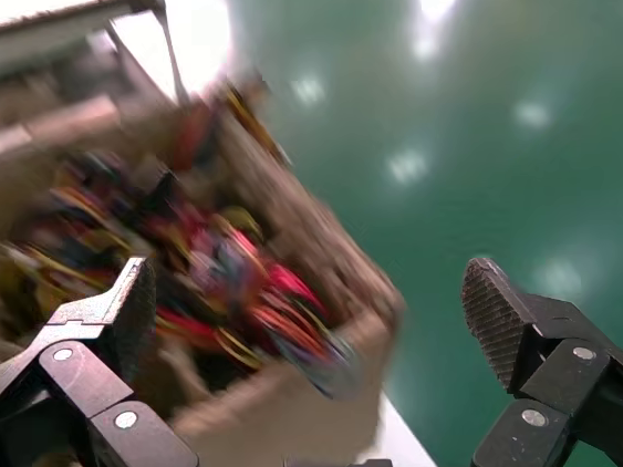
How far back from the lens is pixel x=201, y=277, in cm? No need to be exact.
26 cm

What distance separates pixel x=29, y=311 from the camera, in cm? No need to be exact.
27 cm

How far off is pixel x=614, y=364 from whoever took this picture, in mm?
102 mm

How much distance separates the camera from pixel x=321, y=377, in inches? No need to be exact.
8 in

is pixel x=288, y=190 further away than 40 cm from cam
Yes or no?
No

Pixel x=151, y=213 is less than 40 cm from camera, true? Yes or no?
Yes

